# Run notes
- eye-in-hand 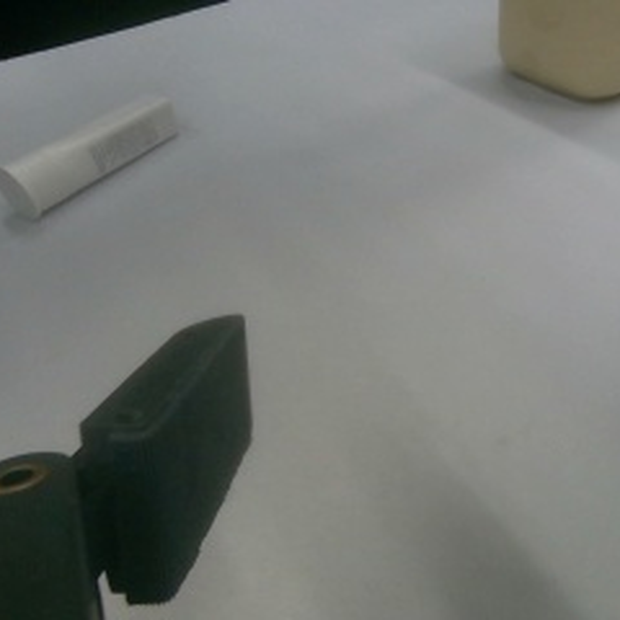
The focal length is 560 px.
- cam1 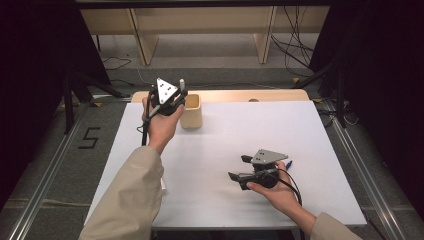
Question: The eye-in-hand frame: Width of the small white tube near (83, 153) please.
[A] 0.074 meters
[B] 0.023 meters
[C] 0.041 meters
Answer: B

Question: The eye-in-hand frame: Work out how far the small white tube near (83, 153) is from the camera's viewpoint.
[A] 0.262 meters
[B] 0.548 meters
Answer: A

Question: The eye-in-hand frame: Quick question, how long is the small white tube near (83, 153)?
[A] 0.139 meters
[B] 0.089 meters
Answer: B

